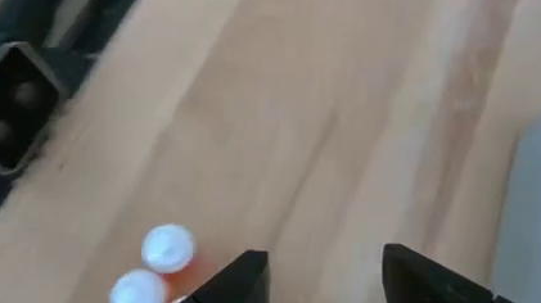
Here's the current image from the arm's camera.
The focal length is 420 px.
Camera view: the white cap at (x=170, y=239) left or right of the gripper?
Hmm, left.
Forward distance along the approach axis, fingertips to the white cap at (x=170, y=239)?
0.029 m.
